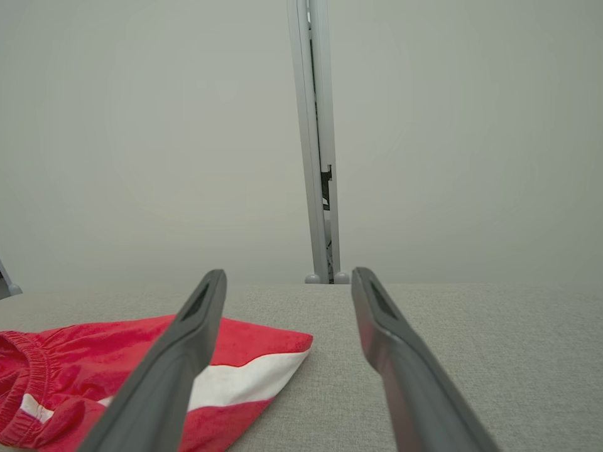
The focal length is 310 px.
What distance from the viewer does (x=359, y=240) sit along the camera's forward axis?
0.731 metres

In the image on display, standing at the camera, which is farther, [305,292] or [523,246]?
[523,246]

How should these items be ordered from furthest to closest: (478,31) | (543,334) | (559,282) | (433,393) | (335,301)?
1. (559,282)
2. (478,31)
3. (335,301)
4. (543,334)
5. (433,393)

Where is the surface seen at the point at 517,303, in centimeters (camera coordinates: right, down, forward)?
(26.1, 9.4, 37.5)

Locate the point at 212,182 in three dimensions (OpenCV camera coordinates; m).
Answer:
(-0.211, -0.102, 0.727)

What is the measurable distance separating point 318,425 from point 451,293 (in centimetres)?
27.0

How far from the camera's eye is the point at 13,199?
2.643ft

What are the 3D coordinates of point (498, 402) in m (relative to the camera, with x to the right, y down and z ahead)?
(0.156, 0.139, 0.238)

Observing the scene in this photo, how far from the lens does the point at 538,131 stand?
24.00 inches

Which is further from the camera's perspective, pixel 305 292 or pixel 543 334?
pixel 305 292

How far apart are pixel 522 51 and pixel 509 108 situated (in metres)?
0.095

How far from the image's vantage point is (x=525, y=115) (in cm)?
60.6

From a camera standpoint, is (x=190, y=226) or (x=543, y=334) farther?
(x=190, y=226)

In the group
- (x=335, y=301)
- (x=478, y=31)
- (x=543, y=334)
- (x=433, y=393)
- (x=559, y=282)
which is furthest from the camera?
(x=559, y=282)

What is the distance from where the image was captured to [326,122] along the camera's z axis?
2.178 ft

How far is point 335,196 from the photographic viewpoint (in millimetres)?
708

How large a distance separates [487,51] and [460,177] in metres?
0.227

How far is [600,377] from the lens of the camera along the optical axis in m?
0.253

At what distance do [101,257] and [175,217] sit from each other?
0.276 metres

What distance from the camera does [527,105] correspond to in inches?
23.60

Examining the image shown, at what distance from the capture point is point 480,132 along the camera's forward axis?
625 millimetres

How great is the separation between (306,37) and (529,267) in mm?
674

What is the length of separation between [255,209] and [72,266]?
59.1 cm
